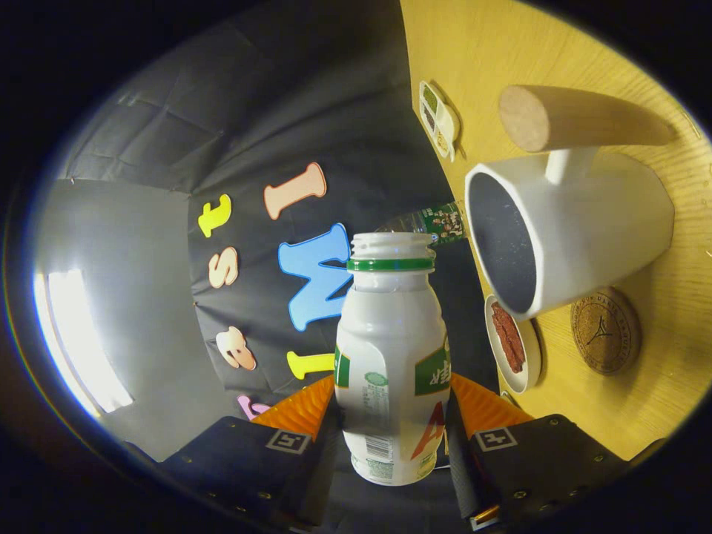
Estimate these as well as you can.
Input: What depth would a depth sensor at the camera report for pixel (264, 225) (mm)?
Output: 937 millimetres
Input: What depth would a depth sensor at the camera report for the white cup at (567, 237) (mm)?
Output: 49 millimetres
Input: What depth would a depth sensor at the camera report for the open-necked white bottle at (391, 356) (mm)?
Output: 88 millimetres
Input: What depth would a depth sensor at the camera report for pixel (599, 328) (mm)?
Output: 100 millimetres
Input: What depth would a depth sensor at the camera report for pixel (305, 190) (mm)?
Output: 876 millimetres
Input: What depth would a depth sensor at the camera report for pixel (196, 351) (mm)?
Output: 1123 millimetres
